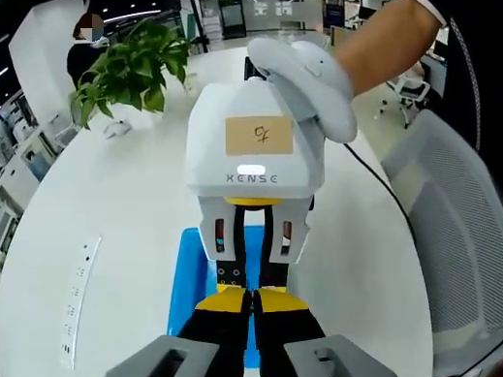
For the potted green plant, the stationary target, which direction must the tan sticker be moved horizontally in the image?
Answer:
Left.
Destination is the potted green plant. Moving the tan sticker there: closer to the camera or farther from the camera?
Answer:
Farther.
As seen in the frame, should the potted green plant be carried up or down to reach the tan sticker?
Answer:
Down.
